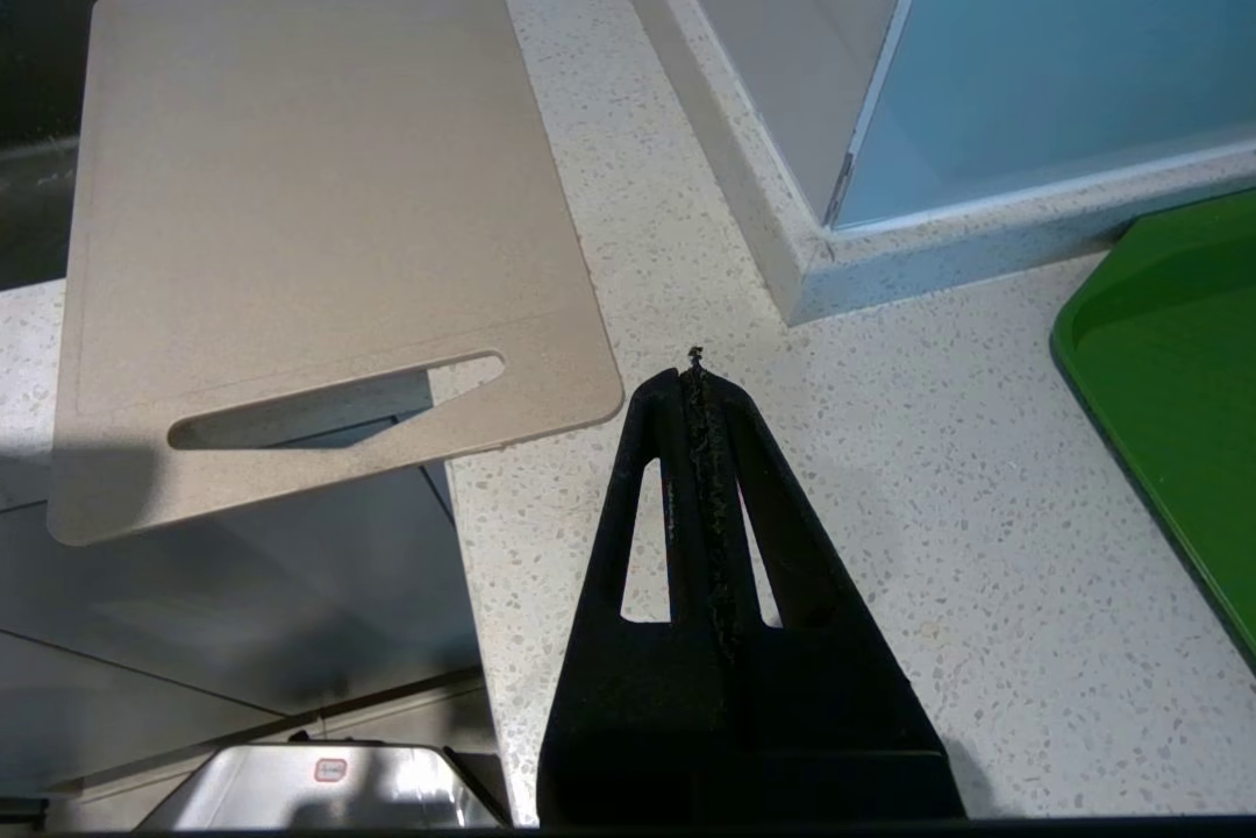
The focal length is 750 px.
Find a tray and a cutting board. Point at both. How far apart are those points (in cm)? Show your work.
Tray: pixel (1232, 442), depth ≈ 31.8 cm
Cutting board: pixel (336, 233), depth ≈ 38.3 cm
Difference in the image plane ≈ 42.0 cm
Depth difference = 38.3 - 31.8 = 6.5 cm
Total distance = √(difference in the image plane² + depth difference²) = √(42.0² + 6.5²) = 42.5 cm
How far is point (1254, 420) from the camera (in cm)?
32.3
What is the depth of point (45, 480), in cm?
33.8
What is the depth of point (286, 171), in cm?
40.4
